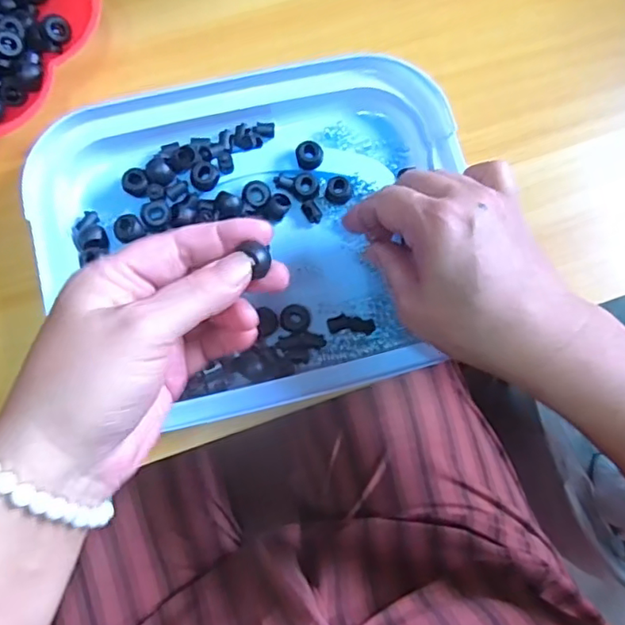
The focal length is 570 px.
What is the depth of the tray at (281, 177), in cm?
35.4
